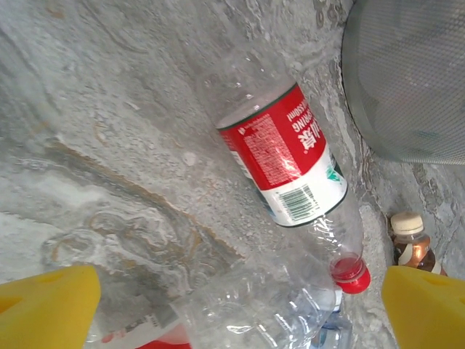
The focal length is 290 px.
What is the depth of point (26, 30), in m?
0.16
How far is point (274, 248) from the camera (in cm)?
25.7
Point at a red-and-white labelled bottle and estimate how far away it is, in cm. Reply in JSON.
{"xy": [259, 109], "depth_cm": 17.9}
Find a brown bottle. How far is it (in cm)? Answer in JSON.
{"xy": [412, 247], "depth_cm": 32.4}
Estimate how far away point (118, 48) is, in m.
0.19
